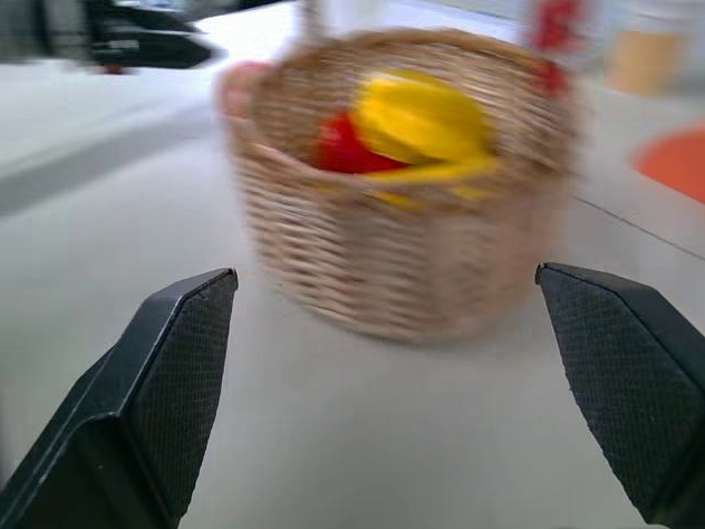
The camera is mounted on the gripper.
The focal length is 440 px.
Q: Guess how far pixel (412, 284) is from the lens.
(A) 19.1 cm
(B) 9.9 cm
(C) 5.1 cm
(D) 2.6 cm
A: (A) 19.1 cm
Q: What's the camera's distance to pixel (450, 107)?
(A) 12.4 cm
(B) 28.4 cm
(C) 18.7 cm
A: (B) 28.4 cm
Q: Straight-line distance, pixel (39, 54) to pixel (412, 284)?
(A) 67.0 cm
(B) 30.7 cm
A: (B) 30.7 cm
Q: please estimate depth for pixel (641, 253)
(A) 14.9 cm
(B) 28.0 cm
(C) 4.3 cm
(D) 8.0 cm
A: (B) 28.0 cm
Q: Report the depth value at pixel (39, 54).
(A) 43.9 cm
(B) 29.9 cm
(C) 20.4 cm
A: (B) 29.9 cm
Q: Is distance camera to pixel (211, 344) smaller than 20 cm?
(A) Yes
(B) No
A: (A) Yes
